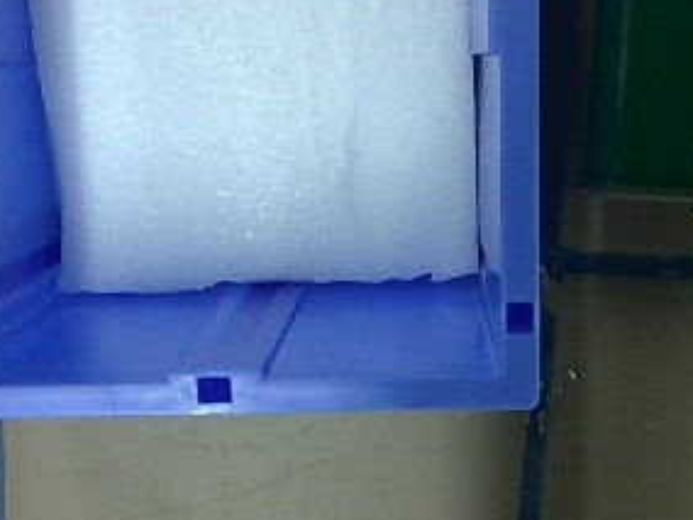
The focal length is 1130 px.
### What's the z-distance of the surface at column 237, row 479 from the camera? In inches, please. Answer in a sentence.
I'd say 20.0 inches.

### Which is closest to the camera between the surface at column 240, row 396 and the surface at column 308, row 435? Answer in a sentence.
The nearer one is the surface at column 240, row 396.

### Please compare the surface at column 516, row 435 and the surface at column 262, row 362 and say which is nearer to the camera. Tell me briefly.
The surface at column 262, row 362, I think.

### what is distance between the surface at column 474, row 428 and the surface at column 516, row 435
In inches, please. Tell me briefly.
Approximately 0.7 inches.

### What's the distance from my viewpoint to the surface at column 474, row 428? In inches, please. Tell me briefly.
Close to 19.5 inches.

### How far off is the surface at column 394, row 81 from whoever took this picture? In inches, please. Tell me briefly.
About 17.1 inches.

